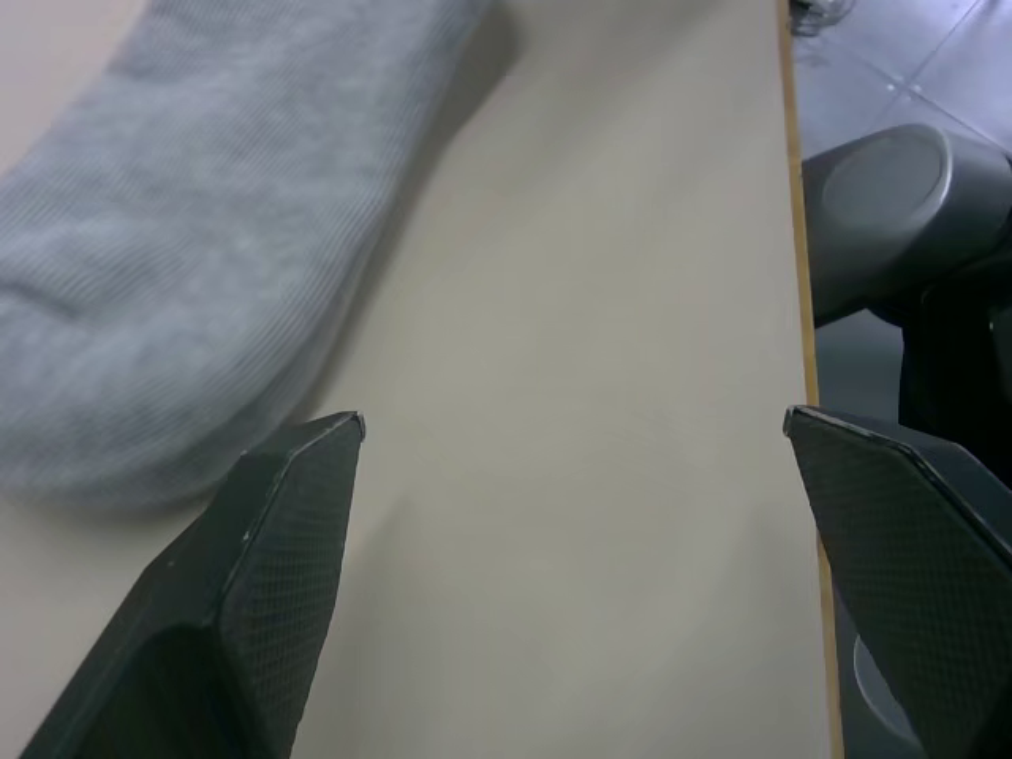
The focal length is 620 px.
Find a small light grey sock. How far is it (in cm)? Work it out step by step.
Position in the image: (192, 222)
Edge pixels: (35, 148), (349, 294)
Span in the image = √((349 - 35)² + (294 - 148)²) = 346 px
Actual span ≈ 7.7 cm
Depth = focal length × actual span / span in the image = 620 × 7.7 / 346 = 13.8 cm
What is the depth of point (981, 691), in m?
0.059
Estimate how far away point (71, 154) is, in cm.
13.5
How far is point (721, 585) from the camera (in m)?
0.117
